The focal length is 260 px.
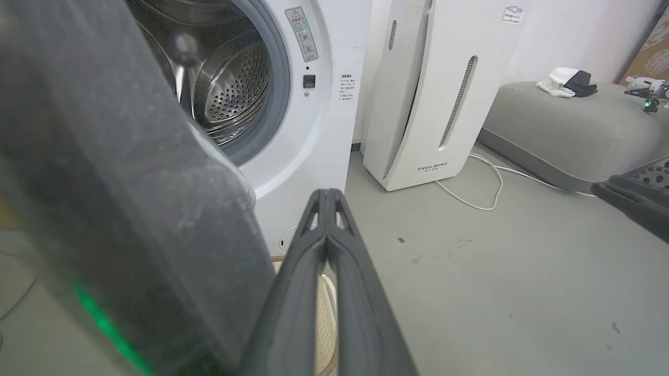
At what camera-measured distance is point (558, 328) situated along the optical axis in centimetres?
60.5

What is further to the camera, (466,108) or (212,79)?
(466,108)

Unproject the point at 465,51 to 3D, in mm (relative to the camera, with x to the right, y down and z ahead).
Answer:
(382, -370, 700)

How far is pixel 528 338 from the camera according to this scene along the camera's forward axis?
0.58 metres

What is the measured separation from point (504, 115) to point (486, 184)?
41.4 centimetres

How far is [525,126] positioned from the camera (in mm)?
1158

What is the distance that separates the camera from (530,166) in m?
1.18

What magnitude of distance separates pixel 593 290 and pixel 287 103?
39.44 inches

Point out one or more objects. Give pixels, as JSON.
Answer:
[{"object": "door", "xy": [104, 183]}]

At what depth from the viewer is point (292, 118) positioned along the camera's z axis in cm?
48.4

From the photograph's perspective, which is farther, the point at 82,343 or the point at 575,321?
the point at 575,321

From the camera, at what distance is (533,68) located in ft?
3.95

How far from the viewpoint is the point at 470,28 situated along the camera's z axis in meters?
0.66

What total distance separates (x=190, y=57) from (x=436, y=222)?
90.6cm

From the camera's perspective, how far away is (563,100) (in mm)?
1082

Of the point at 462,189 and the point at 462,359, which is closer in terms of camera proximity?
the point at 462,359

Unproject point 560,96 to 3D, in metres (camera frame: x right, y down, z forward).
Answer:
(1.057, -0.396, 1.112)

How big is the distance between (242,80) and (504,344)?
0.93 meters
